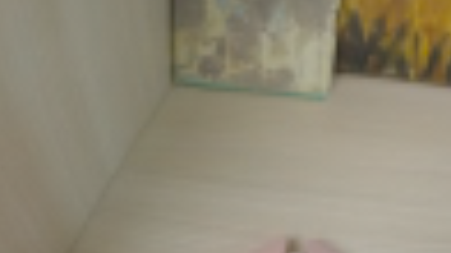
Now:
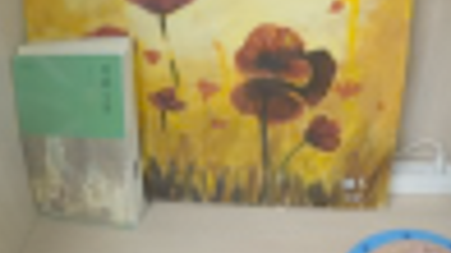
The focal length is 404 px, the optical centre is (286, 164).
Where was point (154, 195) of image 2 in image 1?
[345, 65]
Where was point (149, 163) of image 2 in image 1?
[348, 19]
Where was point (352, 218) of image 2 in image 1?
out of view
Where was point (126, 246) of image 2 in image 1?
[319, 118]
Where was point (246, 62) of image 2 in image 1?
out of view
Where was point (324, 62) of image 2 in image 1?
out of view
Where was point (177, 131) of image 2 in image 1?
out of view
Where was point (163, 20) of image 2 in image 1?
out of view
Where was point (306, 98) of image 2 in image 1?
out of view
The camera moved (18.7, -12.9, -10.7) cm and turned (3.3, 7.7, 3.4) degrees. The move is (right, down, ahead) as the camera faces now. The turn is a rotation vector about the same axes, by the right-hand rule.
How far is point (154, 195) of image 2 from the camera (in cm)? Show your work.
In image 1: (345, 65)
Lens distortion: too large to triangulate
Estimated depth ~ 54.6 cm
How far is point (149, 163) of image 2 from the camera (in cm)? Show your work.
In image 1: (348, 19)
Lens distortion: too large to triangulate
Estimated depth ~ 52.4 cm
